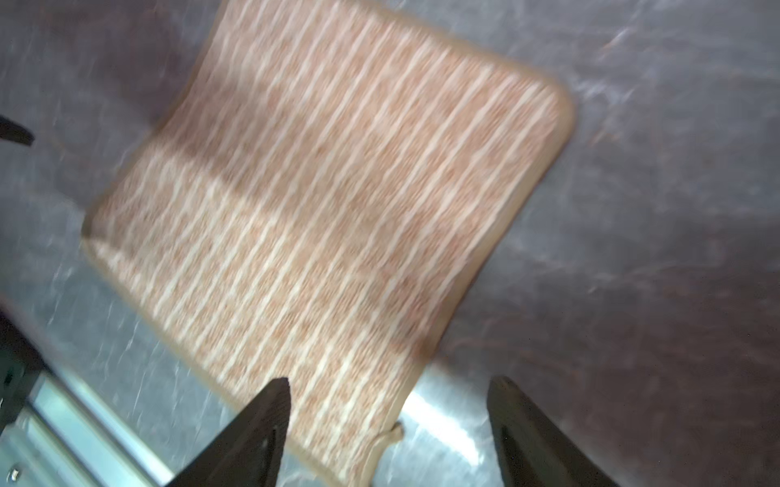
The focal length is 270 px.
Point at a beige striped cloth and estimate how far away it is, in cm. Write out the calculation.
Location: (302, 222)
Opposite edges: (209, 382), (415, 25)
Apparent size = sqrt((415 - 209)**2 + (382 - 25)**2) = 412 px
Real size ~ 25.2 cm
Depth = focal length * real size / apparent size = 270 * 25.2 / 412 = 16.5 cm
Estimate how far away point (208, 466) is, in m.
0.061
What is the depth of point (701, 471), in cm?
12.6
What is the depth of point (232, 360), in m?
0.177
